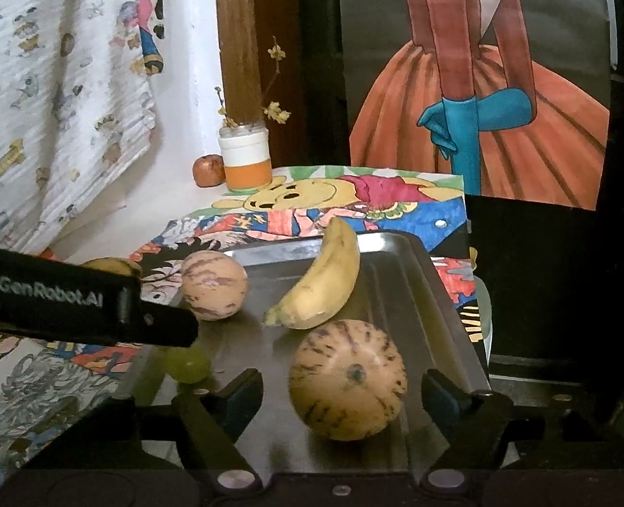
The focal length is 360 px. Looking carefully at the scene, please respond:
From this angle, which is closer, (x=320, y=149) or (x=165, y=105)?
(x=165, y=105)

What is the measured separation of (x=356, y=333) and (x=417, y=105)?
71.9 cm

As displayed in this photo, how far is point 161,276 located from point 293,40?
24.40 inches

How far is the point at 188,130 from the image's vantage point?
25.61 inches

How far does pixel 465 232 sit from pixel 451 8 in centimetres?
59.2

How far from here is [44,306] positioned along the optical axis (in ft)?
0.258

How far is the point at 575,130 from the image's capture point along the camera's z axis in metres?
0.589

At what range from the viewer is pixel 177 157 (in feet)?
2.080

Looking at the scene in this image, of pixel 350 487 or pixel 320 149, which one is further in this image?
pixel 320 149

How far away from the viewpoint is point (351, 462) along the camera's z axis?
0.464 feet

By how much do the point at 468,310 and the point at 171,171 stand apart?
1.879ft

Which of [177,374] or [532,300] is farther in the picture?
[532,300]

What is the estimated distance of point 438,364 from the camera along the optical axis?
0.184 meters

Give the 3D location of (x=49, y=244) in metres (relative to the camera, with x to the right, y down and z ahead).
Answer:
(-0.348, -0.021, 0.379)

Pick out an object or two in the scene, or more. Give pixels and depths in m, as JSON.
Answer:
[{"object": "banana", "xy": [321, 286], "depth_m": 0.234}]

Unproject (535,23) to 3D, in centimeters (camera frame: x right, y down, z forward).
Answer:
(44.7, -50.2, 52.5)

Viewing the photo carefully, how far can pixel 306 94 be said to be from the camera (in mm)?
792

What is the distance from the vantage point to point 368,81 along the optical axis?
2.402ft
